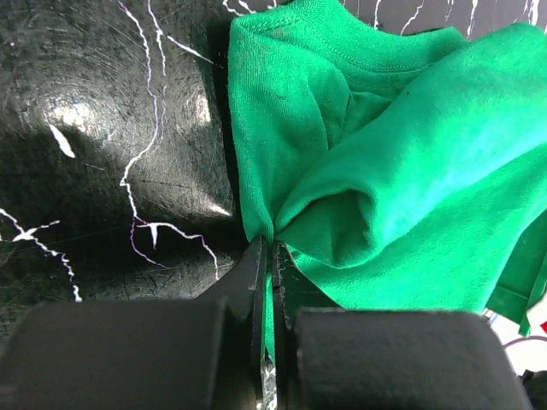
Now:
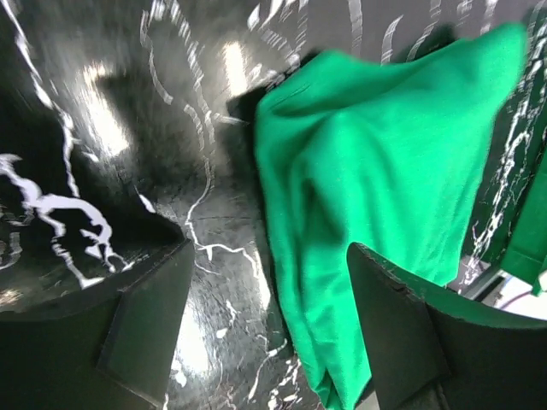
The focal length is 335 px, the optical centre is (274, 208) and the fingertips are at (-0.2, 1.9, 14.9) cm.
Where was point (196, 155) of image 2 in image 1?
[139, 86]
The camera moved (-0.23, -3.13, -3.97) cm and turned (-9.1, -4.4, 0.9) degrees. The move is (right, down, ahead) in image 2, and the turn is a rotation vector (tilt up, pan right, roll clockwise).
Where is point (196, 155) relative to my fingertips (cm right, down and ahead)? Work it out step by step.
Match in image 1: (139, 86)
Lens distortion: small
With the camera's turn undone = (139, 86) rotated by (9.1, 4.4, -0.9) degrees = (157, 28)
Shift in y = 28 - 155 = -127 px
Pixels from centre = 28 - 208 = -180 px
Depth = (focal length * move down - pixels from centre * move ahead) / shift = (335 * (-3.13) - (-180) * (-3.97)) / (-127) = (-1048.55 - 714.6) / (-127) = -1763.15 / (-127) = 13.9 cm
Right of the camera = (x - centre x) * depth / focal length = (196 - 274) * 13.9 / 335 = -3.2 cm
Down from the camera = (y - centre y) * depth / focal length = (155 - 208) * 13.9 / 335 = -2.2 cm
Offset = (right, down, depth) - fingertips = (-3.2, -2.2, 13.9) - (-0.2, 1.9, 14.9) = (-3.0, -4.1, -1.0) cm
Between the fingers? no
